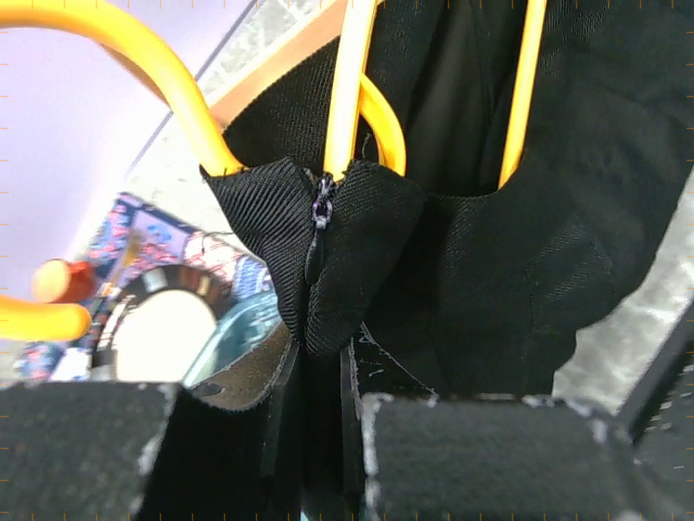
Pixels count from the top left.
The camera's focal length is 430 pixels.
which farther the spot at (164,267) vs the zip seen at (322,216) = spot at (164,267)
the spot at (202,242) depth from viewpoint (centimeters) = 57.1
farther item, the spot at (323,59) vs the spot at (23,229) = spot at (23,229)
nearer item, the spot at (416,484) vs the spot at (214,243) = spot at (416,484)
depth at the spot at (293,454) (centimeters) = 9.5
